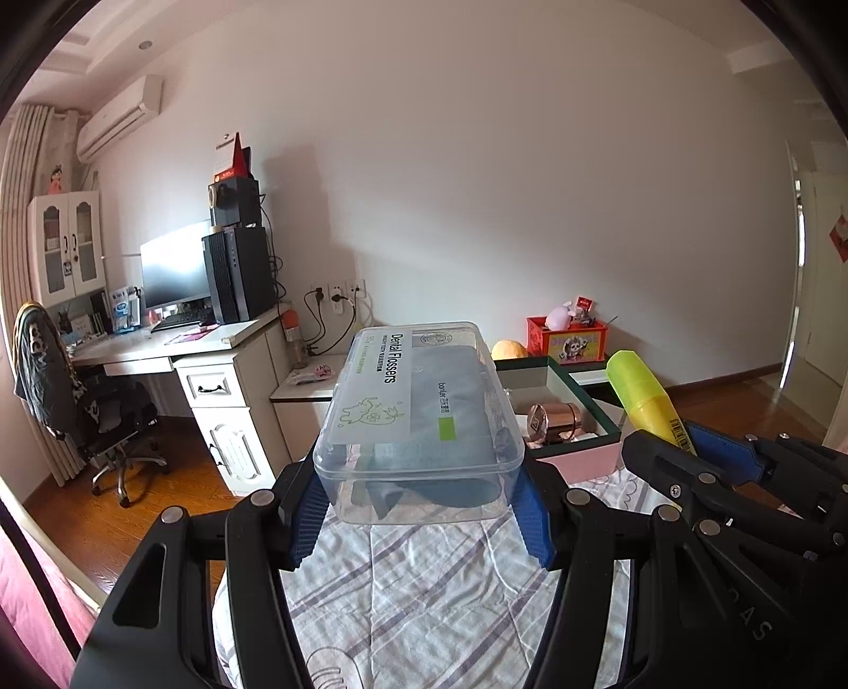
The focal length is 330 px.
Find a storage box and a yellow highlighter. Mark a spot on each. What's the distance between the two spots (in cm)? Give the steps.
Storage box: pixel (419, 441), depth ≈ 9.6 cm
Yellow highlighter: pixel (649, 407), depth ≈ 10.8 cm
Offset in the image plane ≈ 9.5 cm
Depth offset = 10.8 − 9.6 = 1.2 cm
Distance = √(offset in the image plane² + depth offset²) = √(9.5² + 1.2²) = 9.6 cm
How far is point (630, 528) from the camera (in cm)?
6.3
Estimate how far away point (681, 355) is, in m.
1.494
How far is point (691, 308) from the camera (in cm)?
140.1
